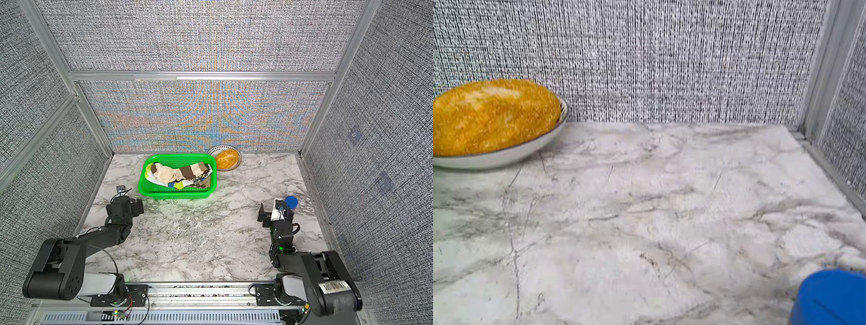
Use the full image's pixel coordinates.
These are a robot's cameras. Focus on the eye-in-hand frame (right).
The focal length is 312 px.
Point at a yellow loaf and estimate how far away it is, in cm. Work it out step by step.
Location: (483, 118)
Endpoints: (476, 81), (488, 151)
Size in the image = √((488 − 476)² + (151 − 81)²) = 71 px
Physical size ≈ 7.7 cm
Distance = focal length × physical size ÷ size in the image = 312 × 7.7 ÷ 71 = 33.8 cm
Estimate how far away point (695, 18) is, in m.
0.435
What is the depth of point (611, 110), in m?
0.511
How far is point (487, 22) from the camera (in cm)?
44.4
